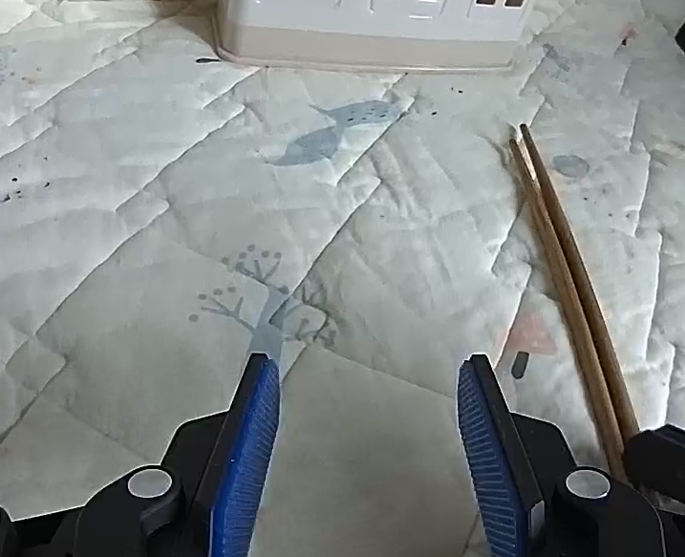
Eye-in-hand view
**Question:** What distance is the surface at (351, 178) from the camera at? No need to be exact.
**Answer:** 10 inches

**Question:** closer to camera: the surface at (32, 130) or the surface at (624, 437)?
**Answer:** The surface at (624, 437)

**Question:** Which of the surface at (239, 29) and the surface at (551, 33) is at the greater distance from the camera?
**Answer:** The surface at (551, 33)

